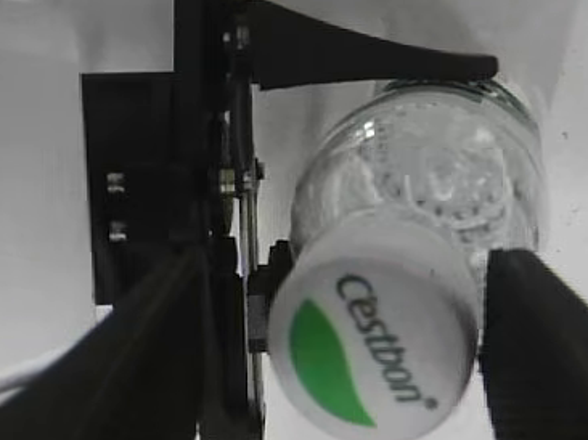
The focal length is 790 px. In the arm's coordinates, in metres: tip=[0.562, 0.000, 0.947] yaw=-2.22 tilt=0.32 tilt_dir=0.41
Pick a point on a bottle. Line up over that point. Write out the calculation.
Bottle: pixel (424, 183)
Spot straight below the gripper: (344, 310)
Error right in the image ~ 0.004 m
Error up in the image ~ 0.006 m
Image right, in the arm's axes = (cos(yaw), sin(yaw)) = (cos(-2.22), sin(-2.22)) = (-0.605, -0.797)
Image up, in the arm's axes = (-sin(yaw), cos(yaw)) = (0.797, -0.605)
Move = error right * image right + error up * image up = 0.004 * (-0.605, -0.797) + 0.006 * (0.797, -0.605) = (0.002, -0.007) m
Target = tip + move = (0.562, 0.000) + (0.002, -0.007) = (0.564, -0.007) m
Distance to move = sqrt(0.002**2 + (-0.007)**2) = 0.007 m
Lined up to begin with (within 0.02 m)? 0.007 < 0.02, so yes
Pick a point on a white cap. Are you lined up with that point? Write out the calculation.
White cap: pixel (375, 323)
Spot straight below the gripper: (344, 310)
Error right in the image ~ 0.007 m
Error up in the image ~ 0.004 m
Image right, in the arm's axes = (cos(yaw), sin(yaw)) = (cos(-2.22), sin(-2.22)) = (-0.605, -0.797)
Image up, in the arm's axes = (-sin(yaw), cos(yaw)) = (0.797, -0.605)
Move = error right * image right + error up * image up = 0.007 * (-0.605, -0.797) + 0.004 * (0.797, -0.605) = (-0.001, -0.008) m
Target = tip + move = (0.562, 0.000) + (-0.001, -0.008) = (0.561, -0.008) m
Distance to move = sqrt((-0.001)**2 + (-0.008)**2) = 0.008 m
Lined up (within 0.02 m)? 0.008 < 0.02, so yes
